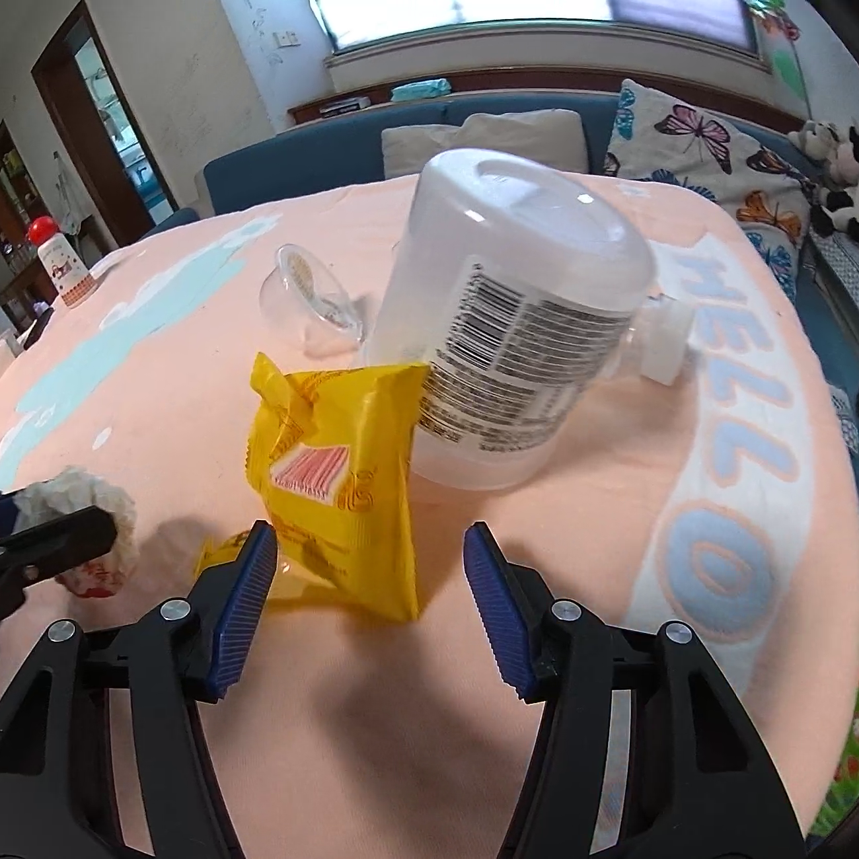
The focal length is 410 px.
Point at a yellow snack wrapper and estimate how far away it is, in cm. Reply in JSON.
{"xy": [327, 463], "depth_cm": 12.3}
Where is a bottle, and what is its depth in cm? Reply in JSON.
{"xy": [518, 285], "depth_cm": 8.2}
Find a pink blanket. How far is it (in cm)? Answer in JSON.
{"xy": [705, 502], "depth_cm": 11.7}
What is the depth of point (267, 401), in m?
0.160
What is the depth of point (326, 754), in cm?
10.0
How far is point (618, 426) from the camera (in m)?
0.151
